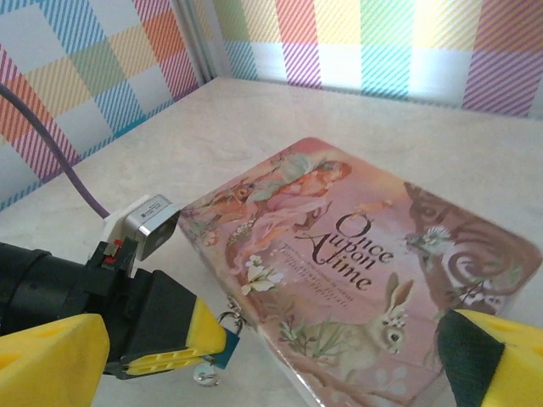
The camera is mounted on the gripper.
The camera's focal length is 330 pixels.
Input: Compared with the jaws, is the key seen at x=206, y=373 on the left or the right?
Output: left
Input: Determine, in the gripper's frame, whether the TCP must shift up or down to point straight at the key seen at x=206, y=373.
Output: down
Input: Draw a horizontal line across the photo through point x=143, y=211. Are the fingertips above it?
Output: no
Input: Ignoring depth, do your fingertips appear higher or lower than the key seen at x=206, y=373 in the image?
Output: higher
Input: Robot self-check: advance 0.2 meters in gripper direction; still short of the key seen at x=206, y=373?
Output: no
